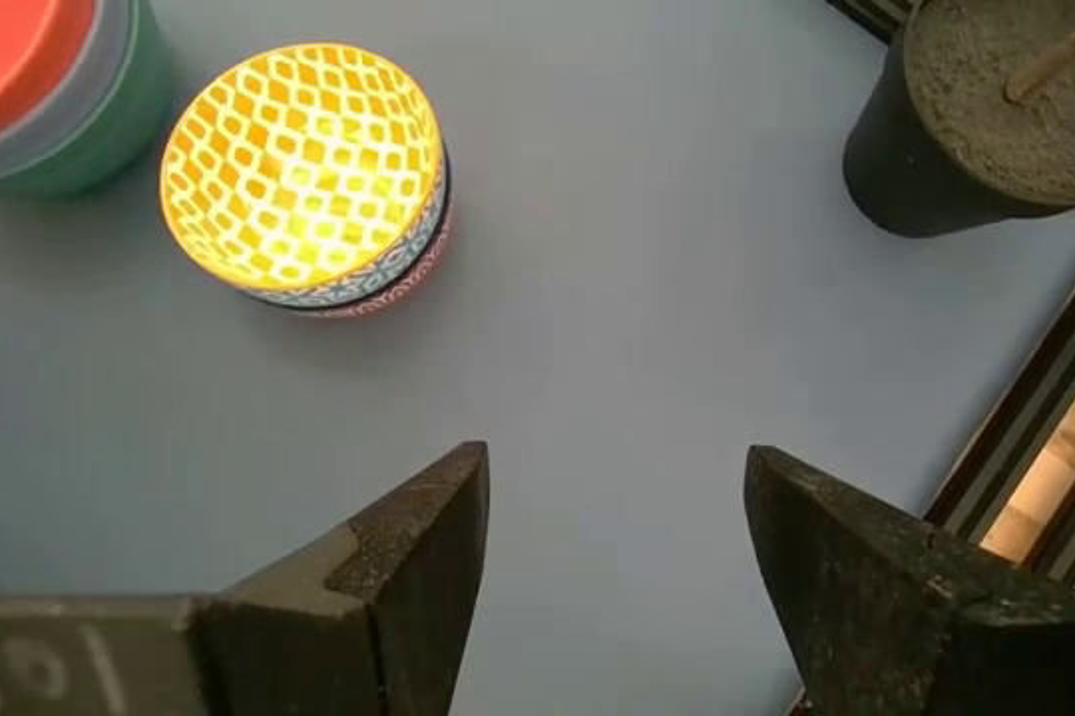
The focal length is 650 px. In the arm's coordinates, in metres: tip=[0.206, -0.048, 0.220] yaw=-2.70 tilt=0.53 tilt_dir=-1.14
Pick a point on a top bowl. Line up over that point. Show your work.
Top bowl: at (303, 156)
Spot straight below the gripper: (580, 473)
Error right in the picture ≈ -0.136 m
Error up in the picture ≈ 0.150 m
Picture right, in the arm's axes = (cos(yaw), sin(yaw)) = (cos(-2.70), sin(-2.70)) = (-0.904, -0.427)
Picture up, in the arm's axes = (-sin(yaw), cos(yaw)) = (0.427, -0.904)
Move = error right × picture right + error up × picture up = -0.136 × (-0.904, -0.427) + 0.150 × (0.427, -0.904) = (0.187, -0.078) m
Goal = tip + move = (0.206, -0.048) + (0.187, -0.078) = (0.393, -0.126) m
Distance to move = √(0.187² + (-0.078)²) = 0.203 m
Already lined up (within 0.02 m)? 0.203 ≥ 0.02, so no
